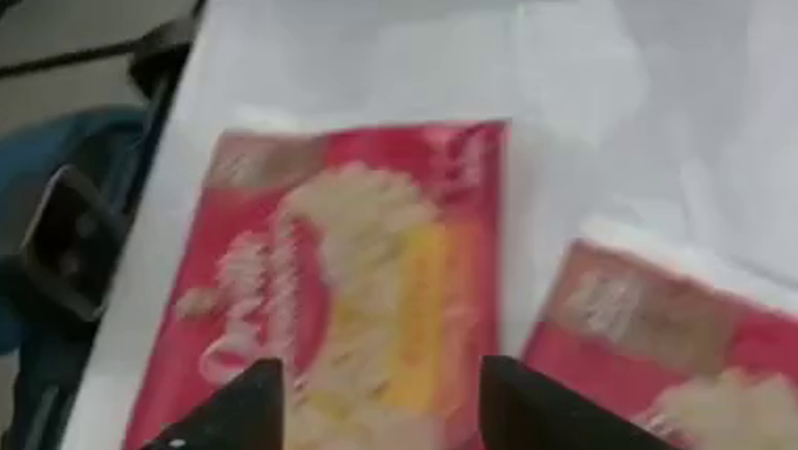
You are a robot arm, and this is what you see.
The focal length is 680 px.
Determine whether the crinkled red packet at x=353, y=308 is within 0.04 m of the end-effector fingertips.
Nope.

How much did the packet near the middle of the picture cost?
Can't tell from the photo

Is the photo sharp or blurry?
Blurry and out of focus

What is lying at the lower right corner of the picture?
It is a red packet with a brownish patch and a pale food picture, partly cut off by the frame.

